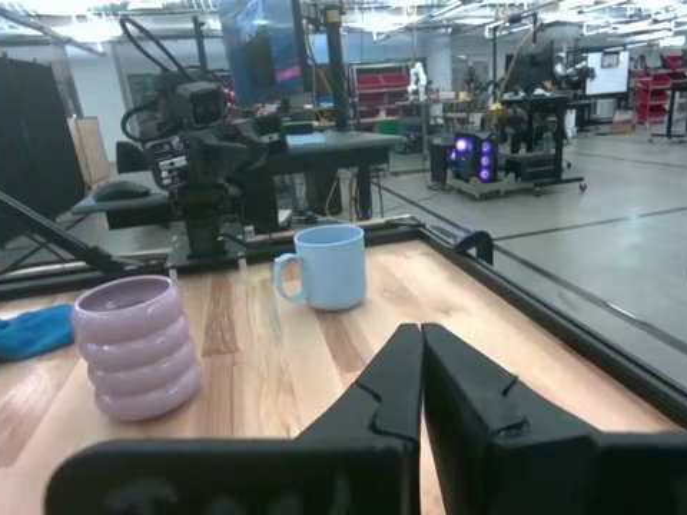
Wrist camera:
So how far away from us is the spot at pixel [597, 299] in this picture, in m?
2.590 m
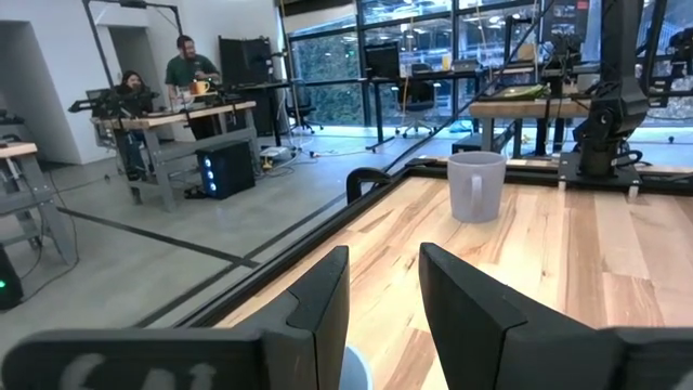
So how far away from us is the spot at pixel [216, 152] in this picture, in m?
3.325 m
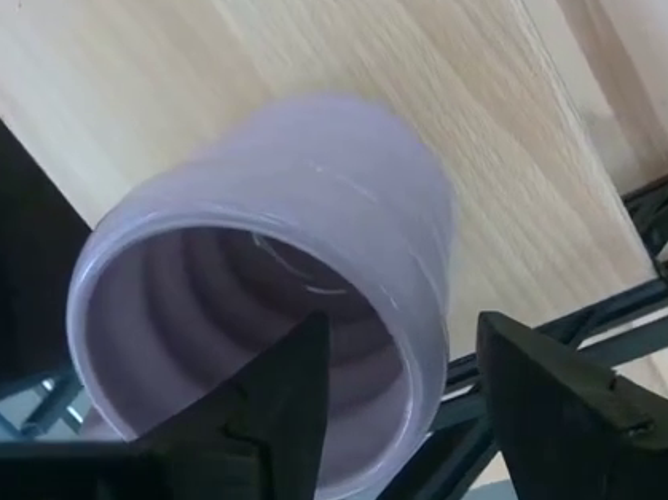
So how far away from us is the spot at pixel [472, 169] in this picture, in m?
0.187 m
